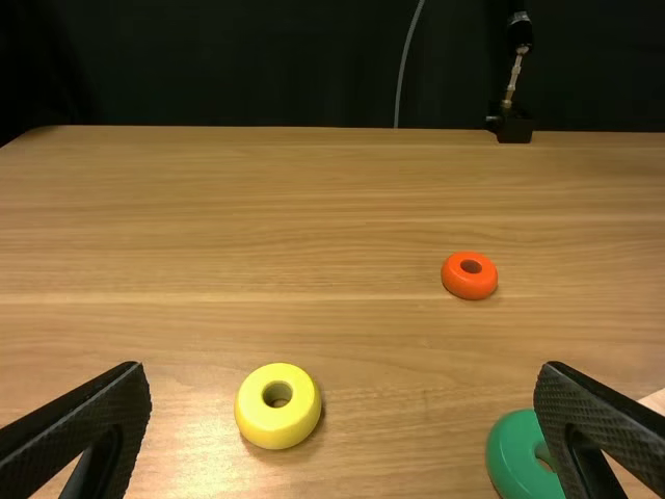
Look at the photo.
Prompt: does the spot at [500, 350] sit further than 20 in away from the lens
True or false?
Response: False

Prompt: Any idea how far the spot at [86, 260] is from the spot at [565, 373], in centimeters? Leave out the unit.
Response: 37.3

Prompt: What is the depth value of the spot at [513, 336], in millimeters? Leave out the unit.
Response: 290

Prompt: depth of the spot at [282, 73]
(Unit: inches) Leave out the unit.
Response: 24.9

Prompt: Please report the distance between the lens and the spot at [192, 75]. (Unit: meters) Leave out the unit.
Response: 0.633

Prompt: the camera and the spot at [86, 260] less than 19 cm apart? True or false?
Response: False

